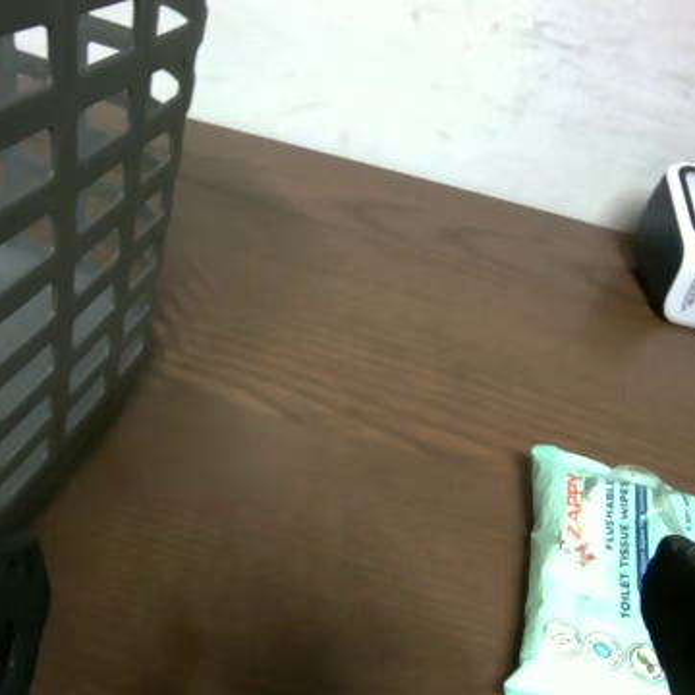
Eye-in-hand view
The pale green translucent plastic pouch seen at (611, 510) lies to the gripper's right.
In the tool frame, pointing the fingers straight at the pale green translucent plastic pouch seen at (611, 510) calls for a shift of 120 mm right and 115 mm down.
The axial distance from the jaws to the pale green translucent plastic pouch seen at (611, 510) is 148 mm.
